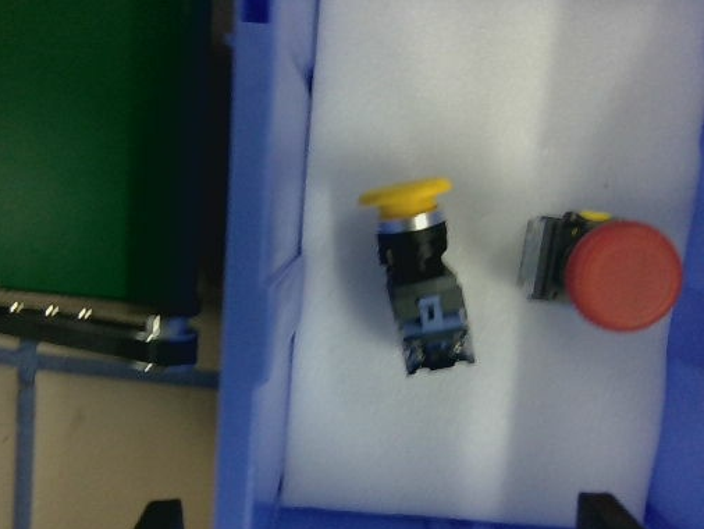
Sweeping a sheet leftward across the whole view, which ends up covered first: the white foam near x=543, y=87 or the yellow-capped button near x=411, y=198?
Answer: the white foam
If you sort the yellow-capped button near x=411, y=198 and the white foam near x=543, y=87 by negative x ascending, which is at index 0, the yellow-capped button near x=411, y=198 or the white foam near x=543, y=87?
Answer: the white foam
